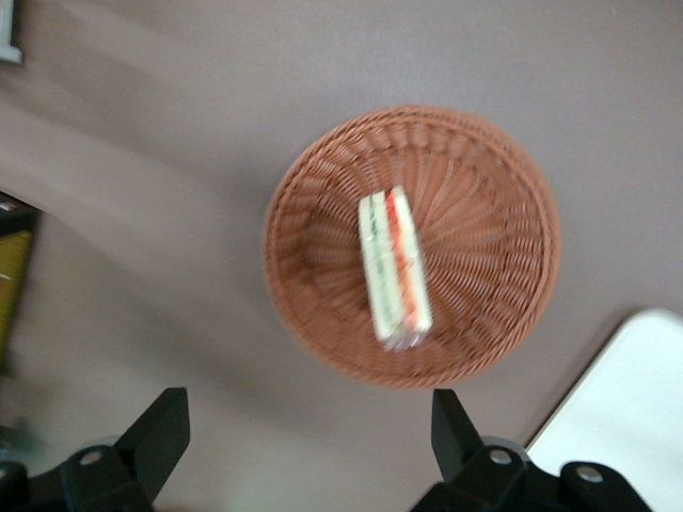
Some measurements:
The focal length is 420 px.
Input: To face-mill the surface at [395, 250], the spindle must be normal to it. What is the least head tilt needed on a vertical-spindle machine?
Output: 42 degrees
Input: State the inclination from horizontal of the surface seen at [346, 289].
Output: 3 degrees
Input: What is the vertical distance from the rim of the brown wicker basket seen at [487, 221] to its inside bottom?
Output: 0.04m
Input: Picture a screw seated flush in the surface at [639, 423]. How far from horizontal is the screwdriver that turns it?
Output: 89 degrees
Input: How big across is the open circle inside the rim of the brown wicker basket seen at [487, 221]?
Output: 0.28m
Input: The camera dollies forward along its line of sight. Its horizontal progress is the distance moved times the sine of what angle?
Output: 17 degrees
